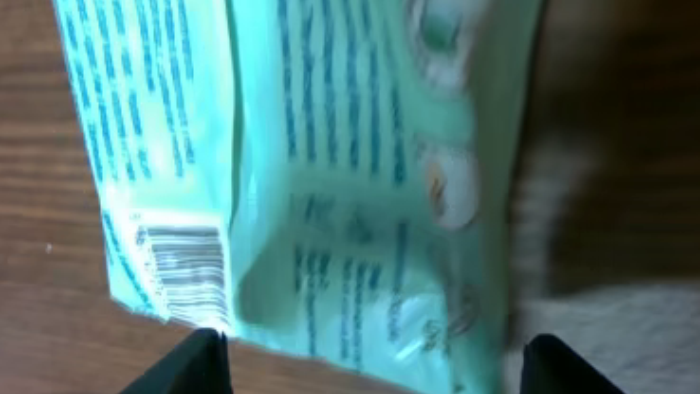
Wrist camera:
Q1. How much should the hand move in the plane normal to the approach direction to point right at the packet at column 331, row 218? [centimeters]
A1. 0.7 centimeters to the left / 2.2 centimeters up.

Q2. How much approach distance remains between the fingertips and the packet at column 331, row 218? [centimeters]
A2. 0.6 centimeters.

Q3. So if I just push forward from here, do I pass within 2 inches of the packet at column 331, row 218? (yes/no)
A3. Yes

